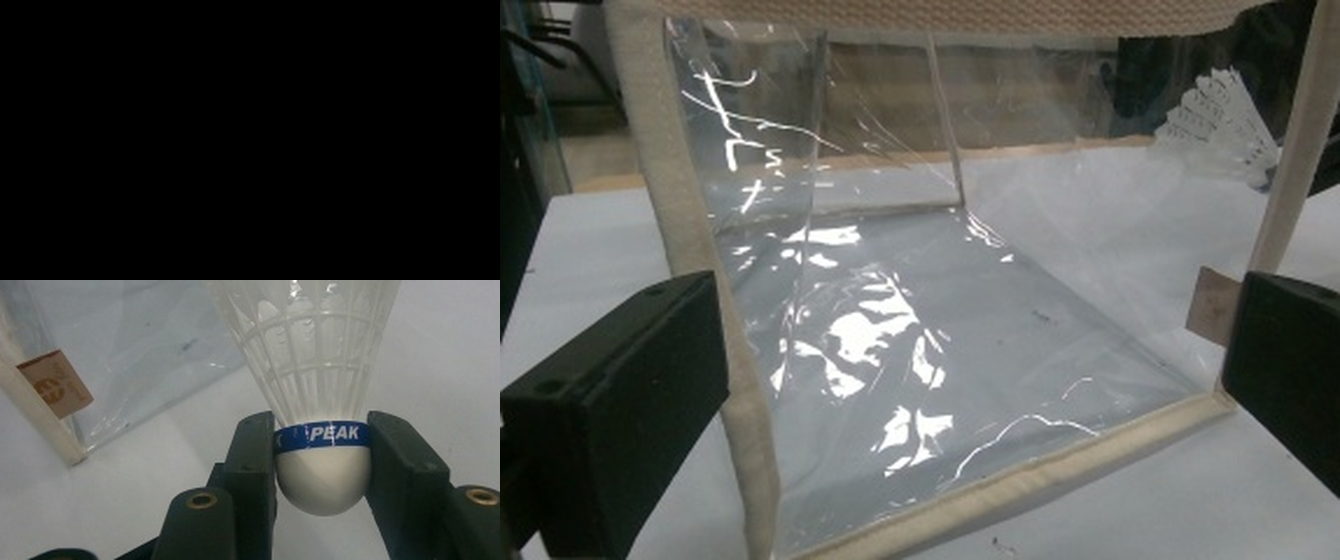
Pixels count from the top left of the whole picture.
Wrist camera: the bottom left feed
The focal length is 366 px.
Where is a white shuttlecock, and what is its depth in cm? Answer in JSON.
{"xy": [321, 376], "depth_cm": 9.8}
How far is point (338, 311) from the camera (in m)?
0.094
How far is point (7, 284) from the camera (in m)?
0.269
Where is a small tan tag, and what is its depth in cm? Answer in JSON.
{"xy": [56, 382], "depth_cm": 15.6}
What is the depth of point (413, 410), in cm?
19.0
